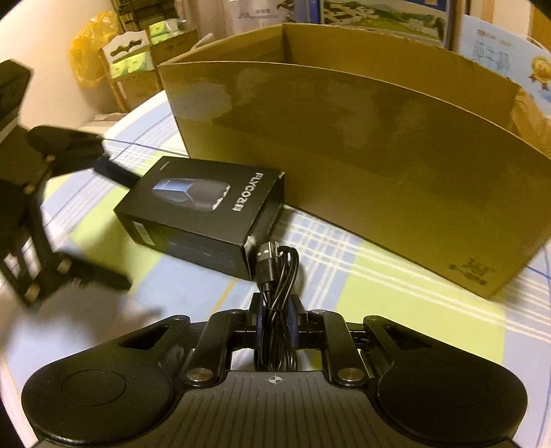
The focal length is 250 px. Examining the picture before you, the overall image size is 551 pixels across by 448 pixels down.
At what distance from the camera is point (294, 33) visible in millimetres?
271

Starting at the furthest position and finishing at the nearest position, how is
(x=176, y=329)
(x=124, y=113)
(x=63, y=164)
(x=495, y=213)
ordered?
(x=124, y=113)
(x=63, y=164)
(x=495, y=213)
(x=176, y=329)

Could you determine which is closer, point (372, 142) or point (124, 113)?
point (372, 142)

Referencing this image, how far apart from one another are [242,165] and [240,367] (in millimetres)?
147

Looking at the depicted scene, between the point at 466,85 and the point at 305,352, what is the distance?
0.320 metres

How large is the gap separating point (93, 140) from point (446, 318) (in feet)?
1.076

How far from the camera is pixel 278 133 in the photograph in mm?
164

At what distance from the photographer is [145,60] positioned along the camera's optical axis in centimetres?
79.3

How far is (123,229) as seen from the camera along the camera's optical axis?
228 mm

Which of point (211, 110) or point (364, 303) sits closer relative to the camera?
point (364, 303)

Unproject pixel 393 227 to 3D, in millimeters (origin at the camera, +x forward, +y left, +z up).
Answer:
(168, -83, 8)

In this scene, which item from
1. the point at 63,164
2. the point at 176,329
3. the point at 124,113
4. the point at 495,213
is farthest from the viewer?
the point at 124,113

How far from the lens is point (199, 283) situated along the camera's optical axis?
186mm

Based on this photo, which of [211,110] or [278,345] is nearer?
[278,345]

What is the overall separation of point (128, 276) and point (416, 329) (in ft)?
0.744

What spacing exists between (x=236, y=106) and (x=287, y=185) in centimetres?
7.4

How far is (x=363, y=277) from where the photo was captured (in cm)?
17.8

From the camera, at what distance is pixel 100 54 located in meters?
0.855

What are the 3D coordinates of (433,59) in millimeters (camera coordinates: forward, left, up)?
(198, -180, 203)

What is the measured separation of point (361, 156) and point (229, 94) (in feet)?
0.338

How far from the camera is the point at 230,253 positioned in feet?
0.542

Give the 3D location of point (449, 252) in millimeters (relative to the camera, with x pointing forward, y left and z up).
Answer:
(150, -121, -9)

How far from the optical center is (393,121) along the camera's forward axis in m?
0.112
